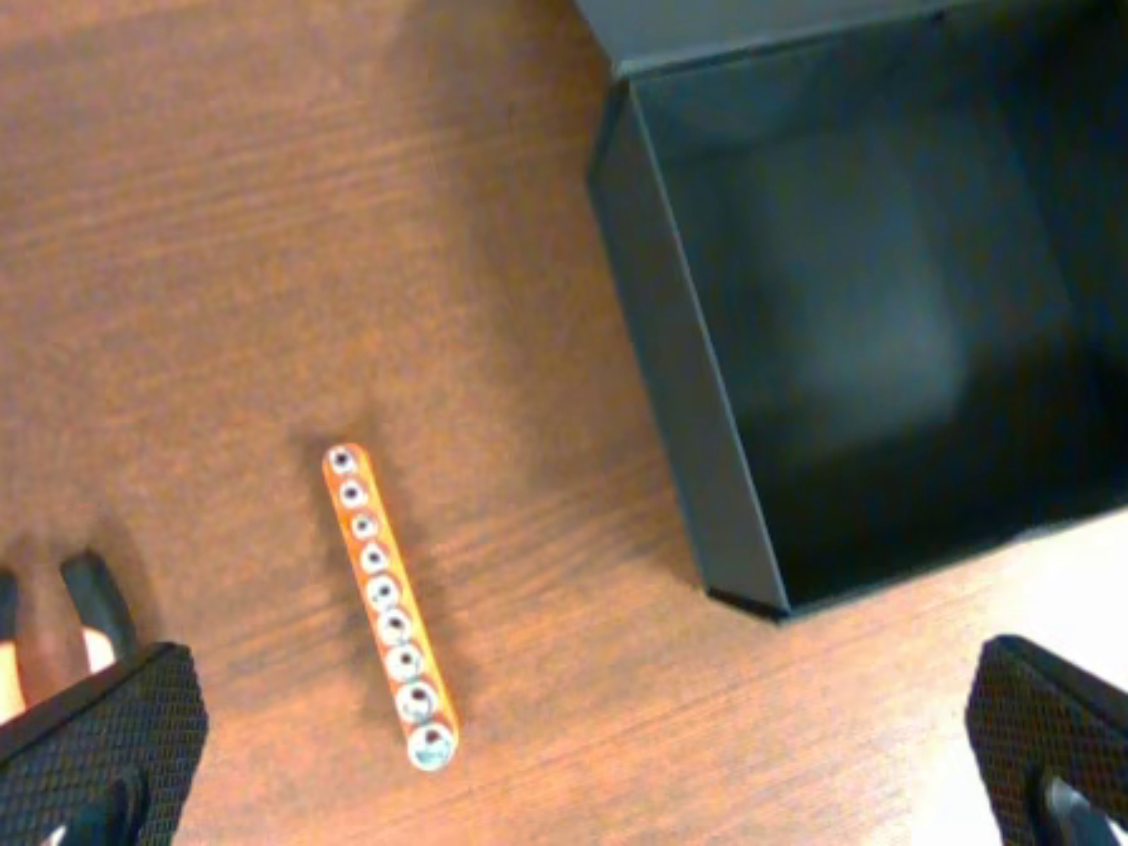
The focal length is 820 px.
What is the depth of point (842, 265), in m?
0.352
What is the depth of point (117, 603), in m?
0.291
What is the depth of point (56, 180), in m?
0.317
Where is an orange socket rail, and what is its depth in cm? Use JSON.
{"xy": [424, 706], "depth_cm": 28.7}
